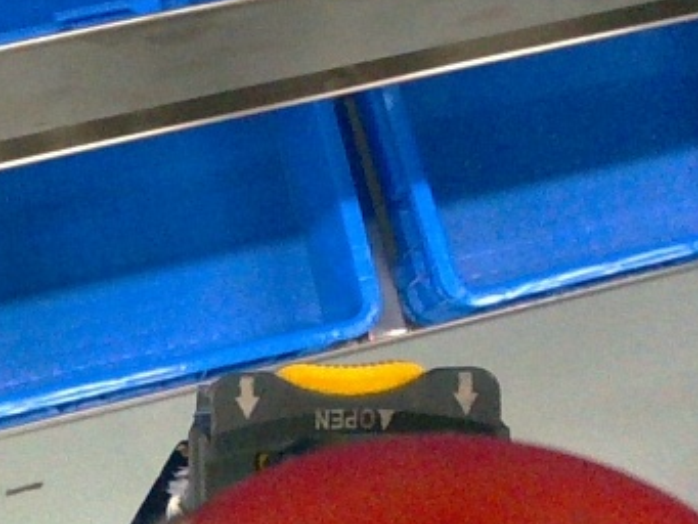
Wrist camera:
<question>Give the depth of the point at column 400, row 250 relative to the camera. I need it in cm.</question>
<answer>It's 72 cm away.</answer>
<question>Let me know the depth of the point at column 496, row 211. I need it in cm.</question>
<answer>The camera is 84 cm from the point at column 496, row 211.</answer>
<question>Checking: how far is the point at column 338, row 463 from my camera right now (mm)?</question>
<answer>I'd estimate 78 mm.</answer>
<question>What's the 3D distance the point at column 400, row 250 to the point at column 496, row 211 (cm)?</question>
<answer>Roughly 16 cm in a straight line.</answer>
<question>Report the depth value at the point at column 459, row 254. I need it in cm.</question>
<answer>Its depth is about 82 cm.</answer>
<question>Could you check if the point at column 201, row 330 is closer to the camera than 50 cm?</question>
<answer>No</answer>
